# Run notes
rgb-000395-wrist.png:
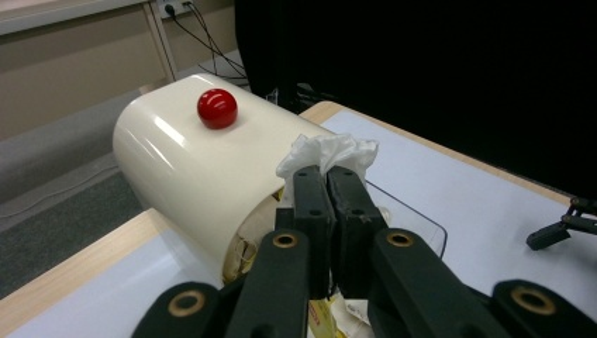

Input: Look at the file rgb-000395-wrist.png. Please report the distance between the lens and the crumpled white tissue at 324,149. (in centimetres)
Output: Measured from the camera, the crumpled white tissue at 324,149 is 12.7 centimetres away.
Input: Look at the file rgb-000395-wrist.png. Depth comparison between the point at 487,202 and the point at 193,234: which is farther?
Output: Comparing the point at 193,234 and the point at 487,202, the more distant object is the point at 487,202.
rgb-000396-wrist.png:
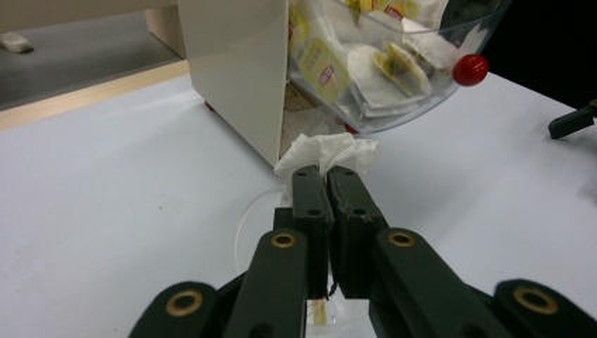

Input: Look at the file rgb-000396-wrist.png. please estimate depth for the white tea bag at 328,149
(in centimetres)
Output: The white tea bag at 328,149 has a depth from the camera of 12.8 centimetres.
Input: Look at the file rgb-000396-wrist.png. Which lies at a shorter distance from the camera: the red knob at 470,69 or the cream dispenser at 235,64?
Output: Between the cream dispenser at 235,64 and the red knob at 470,69, the nearer to the camera turns out to be the red knob.
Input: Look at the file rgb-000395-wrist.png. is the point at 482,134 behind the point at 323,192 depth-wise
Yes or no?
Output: yes
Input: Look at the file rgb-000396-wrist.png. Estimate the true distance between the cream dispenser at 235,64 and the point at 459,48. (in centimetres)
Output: The distance from the cream dispenser at 235,64 to the point at 459,48 is 15.7 centimetres.
